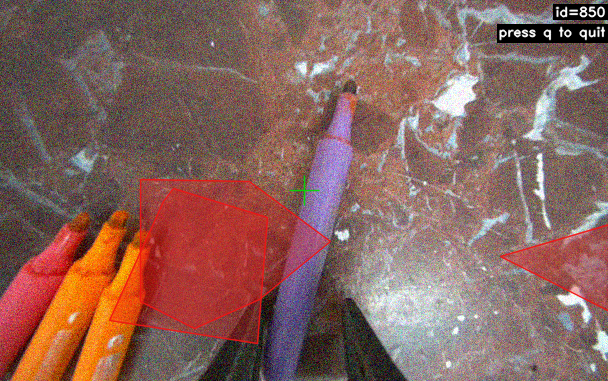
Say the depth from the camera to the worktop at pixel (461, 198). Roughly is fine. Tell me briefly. It's 10 cm away.
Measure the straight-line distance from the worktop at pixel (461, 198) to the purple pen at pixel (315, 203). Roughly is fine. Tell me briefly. Close to 7 cm.
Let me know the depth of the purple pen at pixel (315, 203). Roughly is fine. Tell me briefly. About 8 cm.
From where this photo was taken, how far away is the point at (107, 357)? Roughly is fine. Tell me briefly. Its depth is about 9 cm.
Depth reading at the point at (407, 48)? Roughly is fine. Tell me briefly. The camera is 10 cm from the point at (407, 48).
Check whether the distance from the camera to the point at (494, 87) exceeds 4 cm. Yes
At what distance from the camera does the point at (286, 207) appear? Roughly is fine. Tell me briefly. Depth: 10 cm.
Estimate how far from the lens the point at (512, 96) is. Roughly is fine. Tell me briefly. It's roughly 10 cm from the lens.
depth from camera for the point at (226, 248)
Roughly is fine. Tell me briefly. It's 10 cm away.
